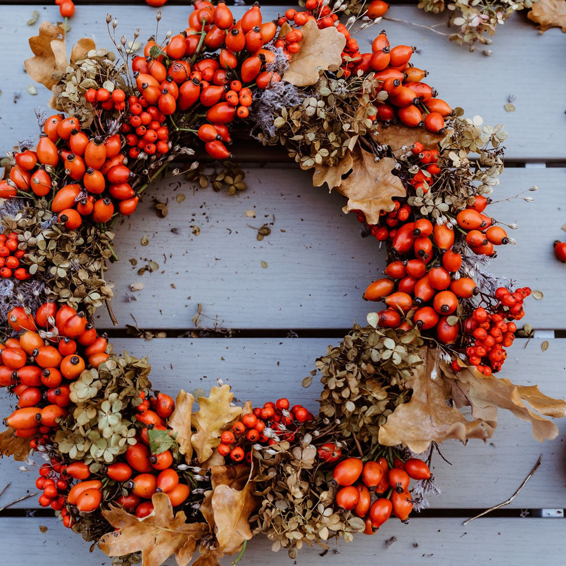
> gripper aperture needed for the berry cluster at (x=374, y=485), in cm? Number only.
7.5
> If you measured the cluster of small red berries at (x=262, y=428) with a tape, what would you get along its longest side, in cm? Number only.
7.3
> For my lab report, what is the width of the golden oak leaf at (x=429, y=412), in cm? Number only.
8.4
